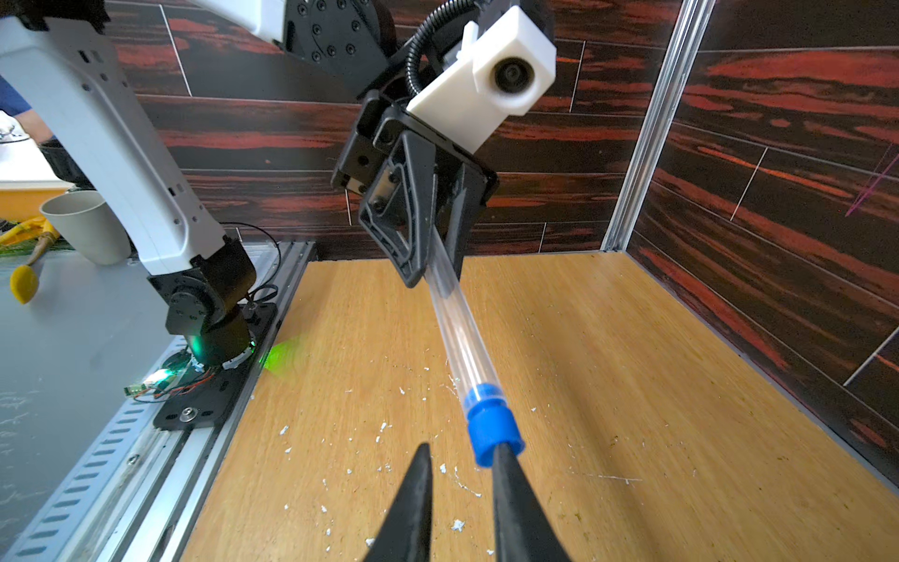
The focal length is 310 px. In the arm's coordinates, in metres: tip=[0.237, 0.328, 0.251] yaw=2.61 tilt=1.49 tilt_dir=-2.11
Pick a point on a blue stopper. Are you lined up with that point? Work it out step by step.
Blue stopper: at (490, 422)
Going straight down, the gripper lands: below the image
Error right in the image ~ 0.010 m
Error up in the image ~ 0.007 m
Image right, in the arm's axes = (cos(yaw), sin(yaw)) = (cos(2.61), sin(2.61)) = (-0.862, 0.507)
Image up, in the arm's axes = (-sin(yaw), cos(yaw)) = (-0.507, -0.862)
Move = error right * image right + error up * image up = 0.010 * (-0.862, 0.507) + 0.007 * (-0.507, -0.862) = (-0.012, -0.001) m
Goal = tip + move = (0.237, 0.328) + (-0.012, -0.001) = (0.225, 0.327) m
Distance to move = sqrt((-0.012)**2 + (-0.001)**2) = 0.012 m
Lined up (within 0.02 m)? 0.012 < 0.02, so yes
